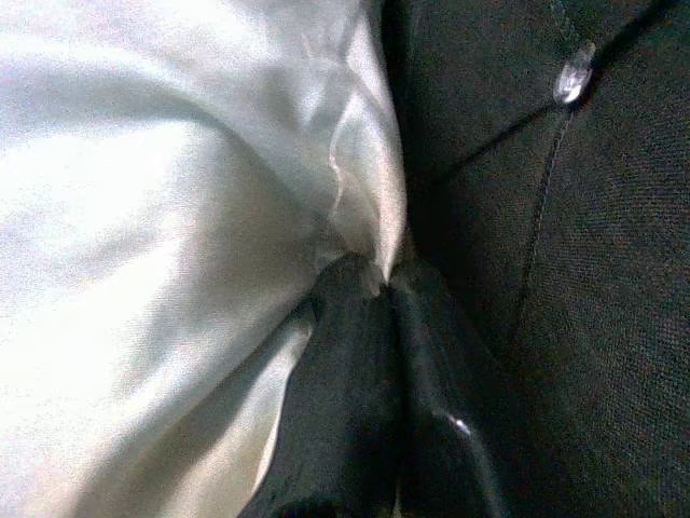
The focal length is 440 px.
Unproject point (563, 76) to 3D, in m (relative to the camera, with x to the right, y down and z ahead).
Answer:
(0.072, -0.059, 0.145)

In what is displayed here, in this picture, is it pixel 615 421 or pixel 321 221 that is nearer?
pixel 321 221

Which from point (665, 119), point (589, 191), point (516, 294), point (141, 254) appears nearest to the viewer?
point (141, 254)

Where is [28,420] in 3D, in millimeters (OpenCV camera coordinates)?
(-52, 27, 72)

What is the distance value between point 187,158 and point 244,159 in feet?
0.036

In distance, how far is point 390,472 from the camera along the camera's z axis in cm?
6.0

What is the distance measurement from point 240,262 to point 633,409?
0.377 ft

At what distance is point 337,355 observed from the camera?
0.063 m

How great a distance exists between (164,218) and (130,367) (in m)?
0.027

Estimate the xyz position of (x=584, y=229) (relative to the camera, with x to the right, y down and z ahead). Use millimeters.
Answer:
(75, -8, 137)

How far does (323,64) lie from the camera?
98 millimetres

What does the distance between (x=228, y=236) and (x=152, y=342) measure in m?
0.023

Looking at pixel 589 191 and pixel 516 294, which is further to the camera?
pixel 516 294

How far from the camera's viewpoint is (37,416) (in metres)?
0.072

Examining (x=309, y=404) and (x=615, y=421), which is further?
(x=615, y=421)

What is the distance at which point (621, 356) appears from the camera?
12.5 cm

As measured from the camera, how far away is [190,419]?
7.5cm

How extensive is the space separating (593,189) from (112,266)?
131 mm

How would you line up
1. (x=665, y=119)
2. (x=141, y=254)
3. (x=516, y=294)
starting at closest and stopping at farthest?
(x=141, y=254)
(x=665, y=119)
(x=516, y=294)

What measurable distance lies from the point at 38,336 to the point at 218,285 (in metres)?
0.033

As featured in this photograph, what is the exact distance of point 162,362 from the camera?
75 mm

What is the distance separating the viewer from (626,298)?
0.401 feet

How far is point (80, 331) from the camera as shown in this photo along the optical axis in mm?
77
